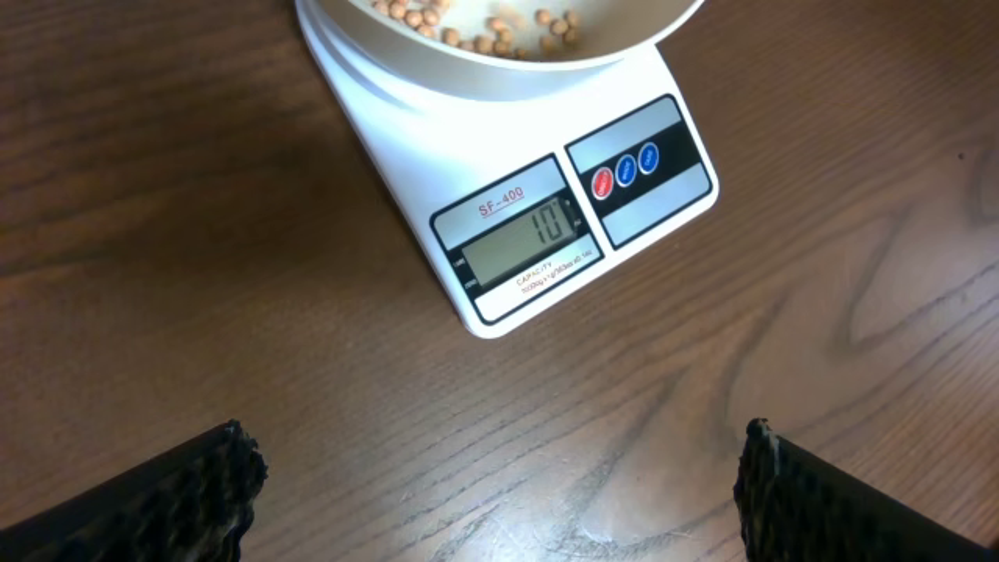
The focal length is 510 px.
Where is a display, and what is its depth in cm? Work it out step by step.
Location: (539, 231)
Edge pixels: (470, 266), (565, 217)
Size in the image = sqrt((565 - 470)**2 + (266 - 217)**2) = 107 px
True size ~ 5.1 cm
Distance from the camera = focal length * true size / size in the image = 510 * 5.1 / 107 = 24.3 cm
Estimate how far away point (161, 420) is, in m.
0.201
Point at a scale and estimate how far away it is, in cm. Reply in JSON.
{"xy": [542, 184], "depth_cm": 23.2}
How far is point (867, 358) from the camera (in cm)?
29.0
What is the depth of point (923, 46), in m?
0.330
